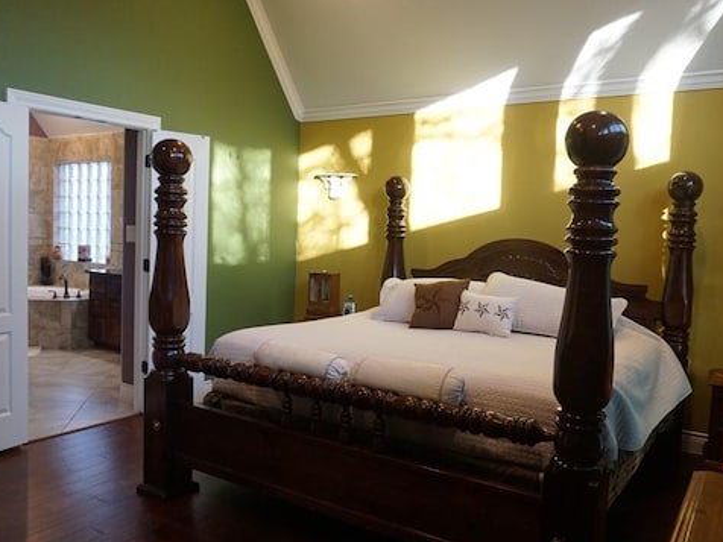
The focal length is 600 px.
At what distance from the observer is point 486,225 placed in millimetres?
4498

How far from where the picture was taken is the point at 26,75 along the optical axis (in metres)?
3.44

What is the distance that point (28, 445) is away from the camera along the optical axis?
11.7ft

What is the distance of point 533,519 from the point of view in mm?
1912

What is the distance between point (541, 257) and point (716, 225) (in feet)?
3.44

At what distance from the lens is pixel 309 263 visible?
5492 mm

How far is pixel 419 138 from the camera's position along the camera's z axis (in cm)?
479

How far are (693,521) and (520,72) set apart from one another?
144 inches

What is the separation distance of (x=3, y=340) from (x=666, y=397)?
11.4 feet

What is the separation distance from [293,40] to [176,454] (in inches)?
135

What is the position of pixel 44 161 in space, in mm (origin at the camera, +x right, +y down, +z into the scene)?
(-4102, -1416, 7843)

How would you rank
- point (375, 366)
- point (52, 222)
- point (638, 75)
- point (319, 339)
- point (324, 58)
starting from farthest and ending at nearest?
1. point (52, 222)
2. point (324, 58)
3. point (638, 75)
4. point (319, 339)
5. point (375, 366)

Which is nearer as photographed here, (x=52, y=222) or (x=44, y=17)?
(x=44, y=17)

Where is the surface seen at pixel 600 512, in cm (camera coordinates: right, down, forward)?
(74, 74, 185)

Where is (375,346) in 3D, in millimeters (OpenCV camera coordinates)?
(68, 361, 2864)

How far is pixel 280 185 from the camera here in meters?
5.28

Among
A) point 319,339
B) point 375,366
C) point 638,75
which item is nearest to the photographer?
point 375,366

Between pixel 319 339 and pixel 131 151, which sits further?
pixel 131 151

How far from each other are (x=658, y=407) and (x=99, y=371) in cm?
467

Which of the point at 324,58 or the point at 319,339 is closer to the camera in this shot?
the point at 319,339

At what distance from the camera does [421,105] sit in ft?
15.6

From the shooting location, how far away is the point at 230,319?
4.90 meters

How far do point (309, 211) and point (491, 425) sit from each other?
371 cm
